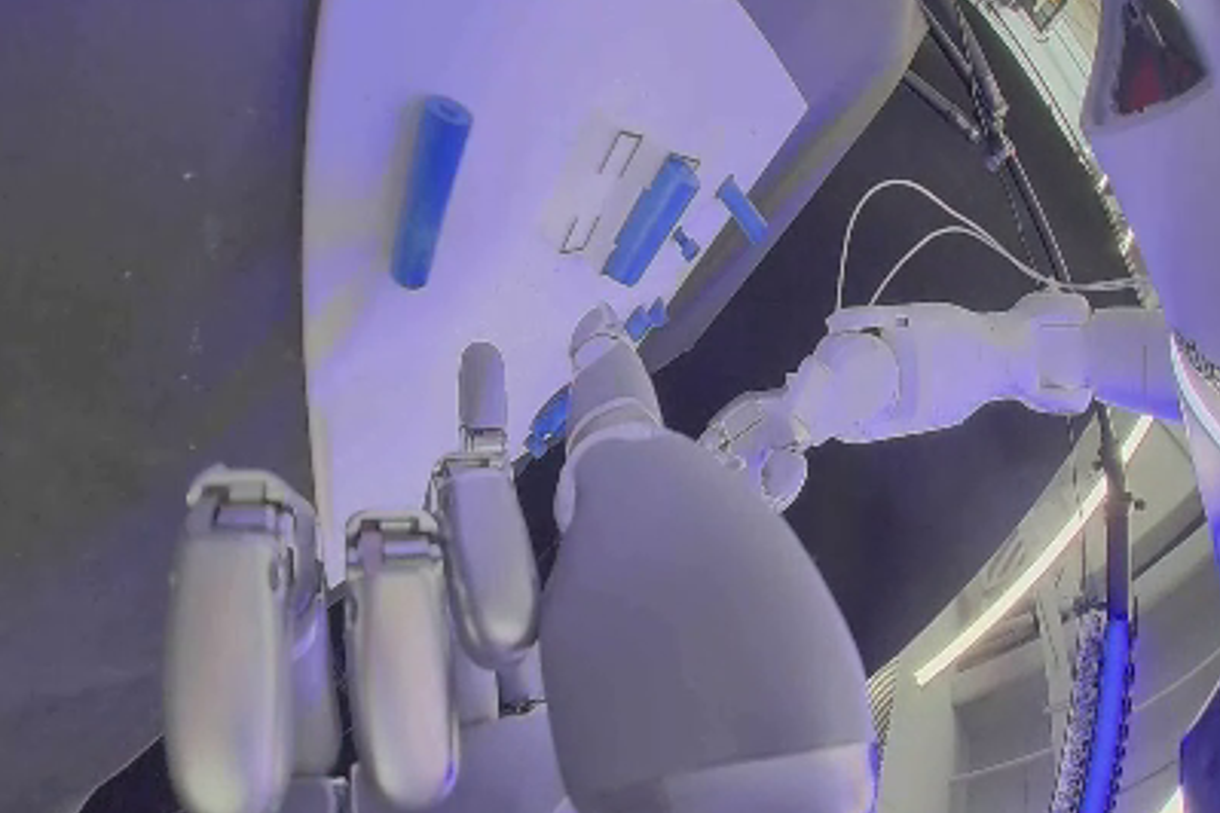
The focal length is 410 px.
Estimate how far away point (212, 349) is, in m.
0.099
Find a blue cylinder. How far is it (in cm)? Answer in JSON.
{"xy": [441, 132], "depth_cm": 9.1}
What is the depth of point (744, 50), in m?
0.162
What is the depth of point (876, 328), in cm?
33.8
